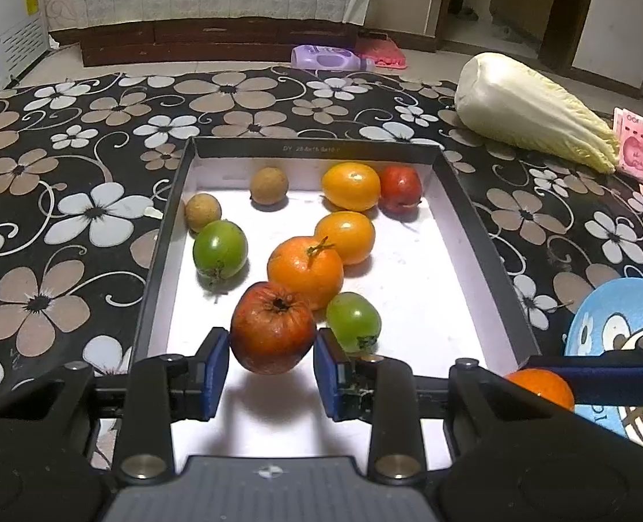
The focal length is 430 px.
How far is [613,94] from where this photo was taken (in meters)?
2.311

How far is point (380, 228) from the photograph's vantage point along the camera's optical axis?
284 millimetres

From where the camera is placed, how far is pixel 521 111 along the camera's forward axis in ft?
1.182

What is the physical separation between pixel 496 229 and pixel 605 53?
2.888m

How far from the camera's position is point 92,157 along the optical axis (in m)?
0.308

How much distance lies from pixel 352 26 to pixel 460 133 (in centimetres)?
140.4

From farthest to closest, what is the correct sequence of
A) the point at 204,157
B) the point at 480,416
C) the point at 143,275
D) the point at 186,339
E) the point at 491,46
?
the point at 491,46
the point at 204,157
the point at 143,275
the point at 186,339
the point at 480,416

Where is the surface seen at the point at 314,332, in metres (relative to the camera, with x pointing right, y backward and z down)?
(-0.003, -0.159, 0.026)

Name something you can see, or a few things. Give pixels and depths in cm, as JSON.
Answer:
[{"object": "blue cartoon mat", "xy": [630, 315], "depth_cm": 23.7}, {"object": "black floral tablecloth", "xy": [14, 223], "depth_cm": 24.6}, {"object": "black-rimmed white tray", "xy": [475, 234], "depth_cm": 24.3}, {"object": "dark red fruit", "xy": [271, 335], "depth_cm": 14.9}, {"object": "Chinese cabbage", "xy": [532, 119], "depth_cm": 36.4}, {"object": "stem", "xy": [320, 248], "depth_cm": 21.7}]

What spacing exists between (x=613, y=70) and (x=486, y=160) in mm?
2924

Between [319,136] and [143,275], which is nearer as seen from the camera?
[143,275]

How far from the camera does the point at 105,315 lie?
21.2 centimetres

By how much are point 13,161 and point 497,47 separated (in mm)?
2859

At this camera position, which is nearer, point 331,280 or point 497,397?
point 497,397

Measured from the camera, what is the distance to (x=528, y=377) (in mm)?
120

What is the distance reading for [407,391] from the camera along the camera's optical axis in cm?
9.3

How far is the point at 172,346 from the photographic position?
204 millimetres

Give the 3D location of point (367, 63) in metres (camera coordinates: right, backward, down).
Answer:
(0.203, -1.618, -0.797)
